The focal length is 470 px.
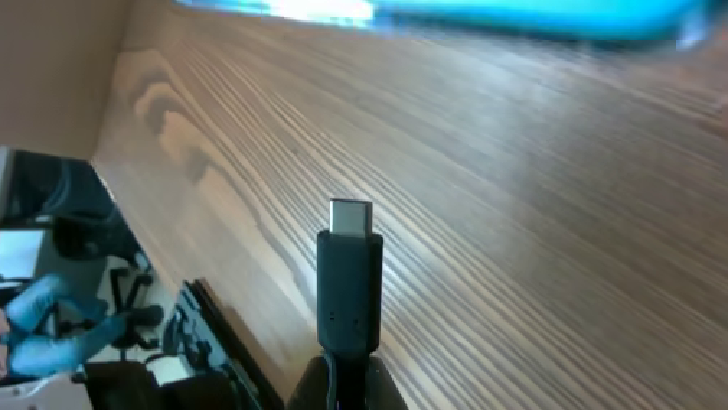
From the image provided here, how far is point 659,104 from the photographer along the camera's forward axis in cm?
24.3

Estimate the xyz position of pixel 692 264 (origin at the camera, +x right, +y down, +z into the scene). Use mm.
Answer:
(160, 29, 231)

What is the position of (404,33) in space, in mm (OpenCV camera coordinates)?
(30, -128, 353)

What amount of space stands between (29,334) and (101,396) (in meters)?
2.332

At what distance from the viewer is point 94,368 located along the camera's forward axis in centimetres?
35.5

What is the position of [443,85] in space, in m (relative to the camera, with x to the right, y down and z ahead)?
(0.055, -0.083, 0.328)

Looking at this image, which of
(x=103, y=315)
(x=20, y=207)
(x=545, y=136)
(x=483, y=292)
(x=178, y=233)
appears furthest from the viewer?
(x=103, y=315)

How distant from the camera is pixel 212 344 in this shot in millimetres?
454

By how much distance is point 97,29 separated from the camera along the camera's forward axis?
26.93 inches

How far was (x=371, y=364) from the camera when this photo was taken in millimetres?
86

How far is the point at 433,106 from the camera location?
33.3 centimetres

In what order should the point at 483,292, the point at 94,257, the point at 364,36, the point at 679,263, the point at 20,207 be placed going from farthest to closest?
the point at 94,257 > the point at 20,207 > the point at 364,36 > the point at 483,292 > the point at 679,263

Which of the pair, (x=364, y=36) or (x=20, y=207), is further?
(x=20, y=207)

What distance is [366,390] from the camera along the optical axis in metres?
0.076

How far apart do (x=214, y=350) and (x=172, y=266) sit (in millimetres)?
161

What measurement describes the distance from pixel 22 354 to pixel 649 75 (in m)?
2.523

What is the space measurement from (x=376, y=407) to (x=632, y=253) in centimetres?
22.6

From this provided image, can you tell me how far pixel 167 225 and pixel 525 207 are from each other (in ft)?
1.494

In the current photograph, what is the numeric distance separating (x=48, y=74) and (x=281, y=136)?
47.1 cm

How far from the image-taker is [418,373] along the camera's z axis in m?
0.330

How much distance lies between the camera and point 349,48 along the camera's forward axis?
389 millimetres

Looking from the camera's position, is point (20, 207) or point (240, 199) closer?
point (240, 199)

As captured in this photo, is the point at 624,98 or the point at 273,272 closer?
the point at 624,98
